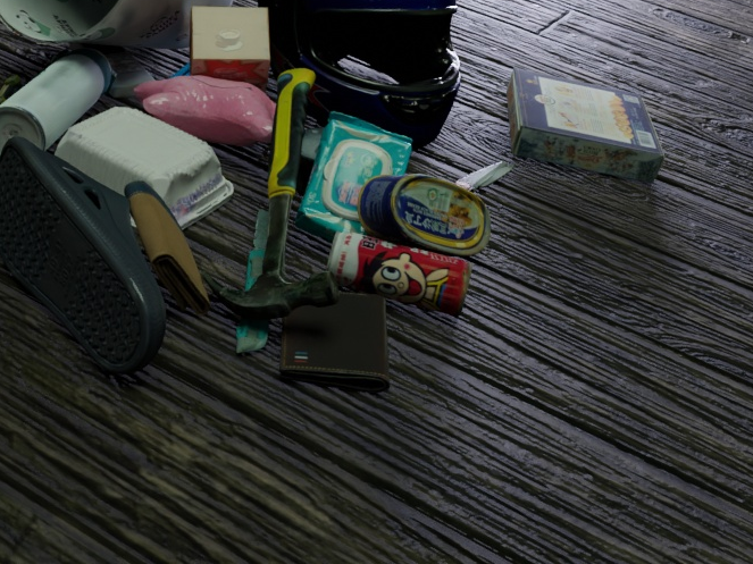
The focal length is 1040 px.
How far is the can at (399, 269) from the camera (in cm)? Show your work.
Opposite edges: (329, 257), (467, 290)
Real size across the view ≈ 13.5 cm
Apparent size = sqrt((467 - 329)^2 + (290 - 257)^2) = 142 px
Distance from the camera = focal length * real size / apparent size = 1040 * 13.5 / 142 = 98.9 cm
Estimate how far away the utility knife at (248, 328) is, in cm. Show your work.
Opposite edges: (257, 213), (257, 351)
Real size across the view ≈ 13.1 cm
Apparent size = 351 - 213 = 138 px
Distance from the camera = focal length * real size / apparent size = 1040 * 13.1 / 138 = 98.7 cm
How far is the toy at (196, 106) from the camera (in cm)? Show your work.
Opposite edges: (134, 96), (274, 119)
Real size across the view ≈ 16.1 cm
Apparent size = sqrt((274 - 134)^2 + (119 - 96)^2) = 142 px
Distance from the camera = focal length * real size / apparent size = 1040 * 16.1 / 142 = 117.9 cm
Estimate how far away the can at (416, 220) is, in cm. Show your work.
Opposite edges: (359, 198), (490, 227)
Real size across the view ≈ 13.2 cm
Apparent size = sqrt((490 - 359)^2 + (227 - 198)^2) = 134 px
Distance from the camera = focal length * real size / apparent size = 1040 * 13.2 / 134 = 102.4 cm
